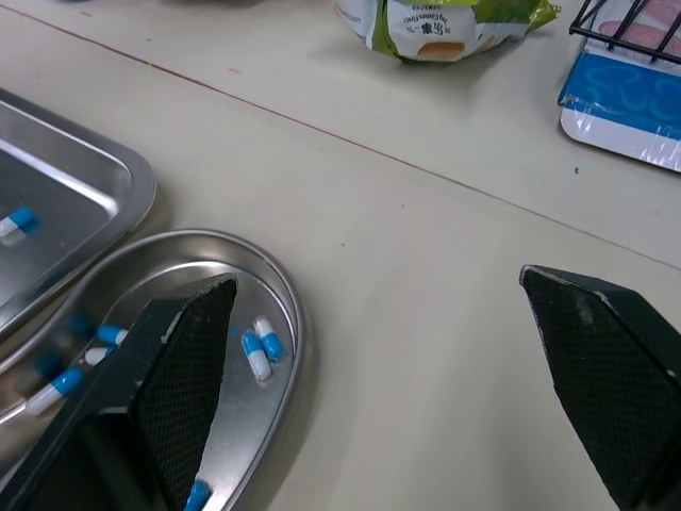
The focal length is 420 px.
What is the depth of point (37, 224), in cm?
22.9
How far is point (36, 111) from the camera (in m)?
0.26
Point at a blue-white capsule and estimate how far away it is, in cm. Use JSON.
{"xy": [272, 346], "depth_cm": 18.1}
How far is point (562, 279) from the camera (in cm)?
8.4
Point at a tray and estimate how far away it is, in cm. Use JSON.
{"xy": [88, 188], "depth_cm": 24.6}
